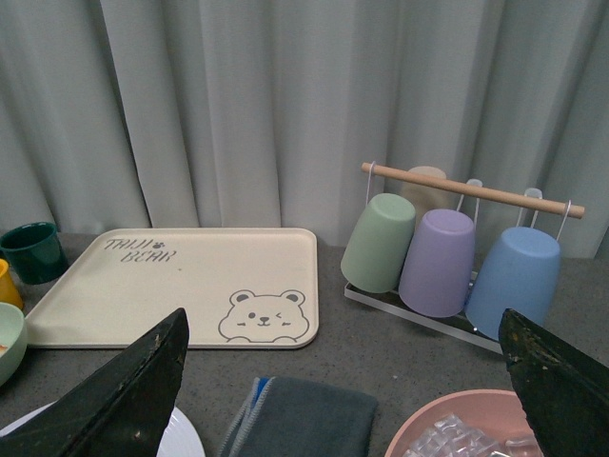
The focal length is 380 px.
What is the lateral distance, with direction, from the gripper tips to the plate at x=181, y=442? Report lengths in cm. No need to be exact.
left 12 centimeters
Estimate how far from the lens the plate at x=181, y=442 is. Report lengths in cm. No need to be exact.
33 centimeters
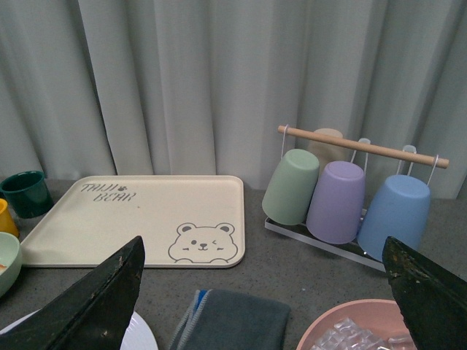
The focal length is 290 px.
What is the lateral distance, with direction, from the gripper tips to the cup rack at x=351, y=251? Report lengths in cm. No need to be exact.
right 18 centimeters
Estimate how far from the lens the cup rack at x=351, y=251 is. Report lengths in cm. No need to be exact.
47 centimeters
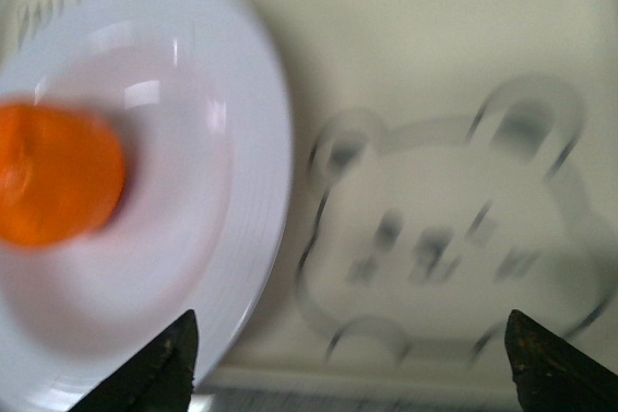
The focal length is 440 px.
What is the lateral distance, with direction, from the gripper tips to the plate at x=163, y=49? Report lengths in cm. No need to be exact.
left 8 centimeters
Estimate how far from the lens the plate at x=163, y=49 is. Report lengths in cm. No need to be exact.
23 centimeters
